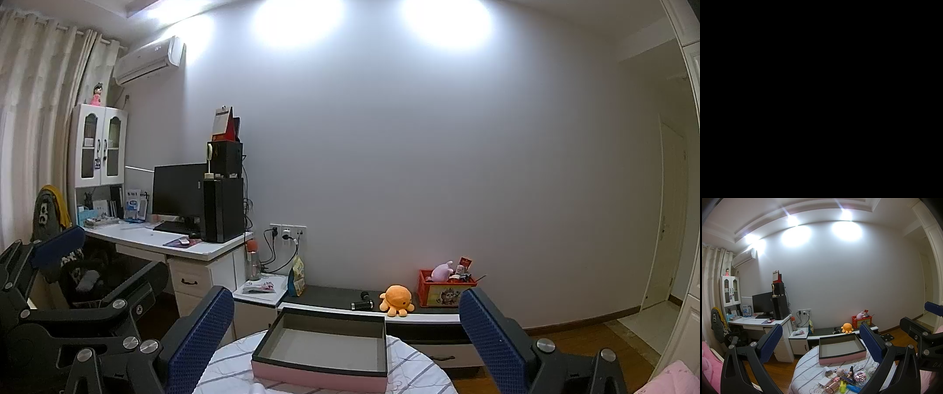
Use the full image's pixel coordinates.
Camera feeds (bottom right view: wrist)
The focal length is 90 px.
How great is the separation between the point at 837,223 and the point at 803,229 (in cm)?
72.4

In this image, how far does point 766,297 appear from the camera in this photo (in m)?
1.493

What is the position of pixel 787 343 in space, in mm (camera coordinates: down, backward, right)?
(715, -1241, -494)

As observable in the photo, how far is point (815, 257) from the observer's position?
156.0 centimetres

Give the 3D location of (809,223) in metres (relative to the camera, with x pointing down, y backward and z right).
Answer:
(-1.562, -1.509, -0.238)

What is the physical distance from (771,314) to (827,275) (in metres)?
1.264

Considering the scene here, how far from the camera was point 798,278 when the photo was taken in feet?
5.245

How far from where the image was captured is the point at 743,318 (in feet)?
4.736

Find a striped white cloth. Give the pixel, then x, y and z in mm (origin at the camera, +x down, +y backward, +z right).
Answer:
(807, 368), at (391, -400, -71)

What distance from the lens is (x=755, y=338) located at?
5.869 ft

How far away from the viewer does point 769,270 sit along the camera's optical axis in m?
1.614

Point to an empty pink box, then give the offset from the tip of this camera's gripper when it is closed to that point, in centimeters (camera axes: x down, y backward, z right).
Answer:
(840, 355), offset (28.0, -29.7, 11.4)

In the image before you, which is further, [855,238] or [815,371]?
[855,238]

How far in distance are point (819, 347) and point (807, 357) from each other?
0.106m

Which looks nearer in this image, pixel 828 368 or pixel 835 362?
pixel 828 368

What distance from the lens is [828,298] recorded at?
1.605 metres

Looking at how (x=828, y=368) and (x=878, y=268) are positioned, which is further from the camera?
(x=878, y=268)

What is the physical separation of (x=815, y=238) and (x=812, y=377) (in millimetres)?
1935

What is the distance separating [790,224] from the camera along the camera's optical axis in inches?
56.06
